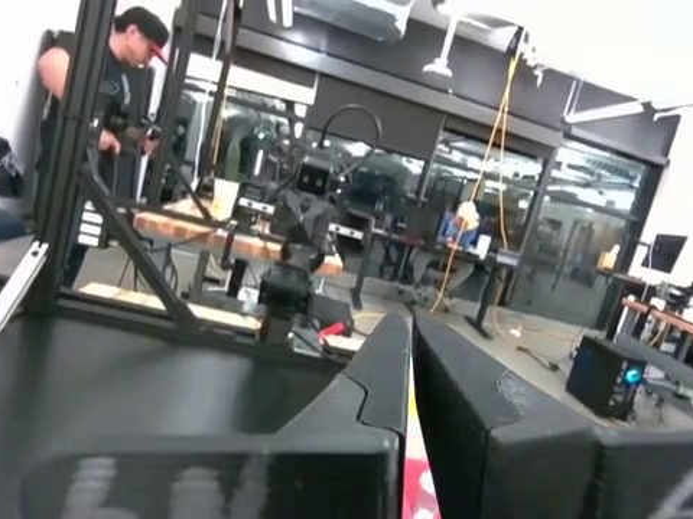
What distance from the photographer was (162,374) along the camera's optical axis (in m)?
0.64

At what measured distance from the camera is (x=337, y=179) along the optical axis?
61.5 cm

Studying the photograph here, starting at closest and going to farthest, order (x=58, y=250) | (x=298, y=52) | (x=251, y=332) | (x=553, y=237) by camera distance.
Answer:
(x=58, y=250)
(x=251, y=332)
(x=298, y=52)
(x=553, y=237)

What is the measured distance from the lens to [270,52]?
4560mm

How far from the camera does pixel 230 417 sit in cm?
58.3

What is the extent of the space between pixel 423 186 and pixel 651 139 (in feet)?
8.63

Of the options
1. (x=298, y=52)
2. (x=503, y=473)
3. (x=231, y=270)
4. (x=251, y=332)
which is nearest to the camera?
(x=503, y=473)

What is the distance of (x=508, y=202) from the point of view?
16.278 feet

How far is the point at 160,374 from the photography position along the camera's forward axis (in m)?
0.64

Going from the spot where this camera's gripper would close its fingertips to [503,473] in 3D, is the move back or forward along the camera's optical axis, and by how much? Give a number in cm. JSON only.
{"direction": "back", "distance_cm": 5.5}

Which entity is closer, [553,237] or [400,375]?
[400,375]

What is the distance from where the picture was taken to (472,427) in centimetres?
6.3

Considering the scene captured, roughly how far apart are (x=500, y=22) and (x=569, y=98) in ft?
3.88

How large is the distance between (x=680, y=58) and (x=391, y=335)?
4.88 m

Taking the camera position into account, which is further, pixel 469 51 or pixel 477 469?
pixel 469 51

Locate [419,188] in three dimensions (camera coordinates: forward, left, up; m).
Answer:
(4.871, -0.766, 0.745)

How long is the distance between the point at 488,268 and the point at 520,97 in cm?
182.2

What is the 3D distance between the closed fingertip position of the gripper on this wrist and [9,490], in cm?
44.4

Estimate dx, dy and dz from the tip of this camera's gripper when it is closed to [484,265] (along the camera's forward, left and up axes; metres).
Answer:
(4.702, -1.418, -0.047)

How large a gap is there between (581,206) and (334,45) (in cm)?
315.7

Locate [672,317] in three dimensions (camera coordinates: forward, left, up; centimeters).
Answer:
(305.7, -221.4, -39.7)

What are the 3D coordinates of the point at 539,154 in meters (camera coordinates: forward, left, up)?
(4.906, -2.064, 1.120)

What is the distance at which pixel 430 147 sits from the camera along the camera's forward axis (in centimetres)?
480.8

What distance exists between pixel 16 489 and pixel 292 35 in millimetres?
4781

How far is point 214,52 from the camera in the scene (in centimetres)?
421.6

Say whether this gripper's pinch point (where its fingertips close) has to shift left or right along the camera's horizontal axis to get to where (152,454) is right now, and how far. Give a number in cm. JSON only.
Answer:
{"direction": "left", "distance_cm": 3.1}

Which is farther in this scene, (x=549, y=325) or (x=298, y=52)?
(x=549, y=325)
